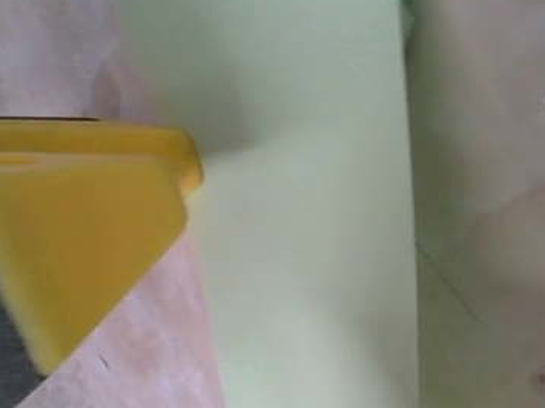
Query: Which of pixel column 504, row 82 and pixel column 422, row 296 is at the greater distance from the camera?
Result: pixel column 422, row 296
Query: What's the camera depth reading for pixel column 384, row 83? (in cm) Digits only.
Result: 10
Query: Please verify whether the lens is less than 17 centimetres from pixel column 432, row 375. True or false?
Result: True.
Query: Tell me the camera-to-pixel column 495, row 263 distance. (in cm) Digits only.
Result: 9
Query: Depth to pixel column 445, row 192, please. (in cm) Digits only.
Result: 9
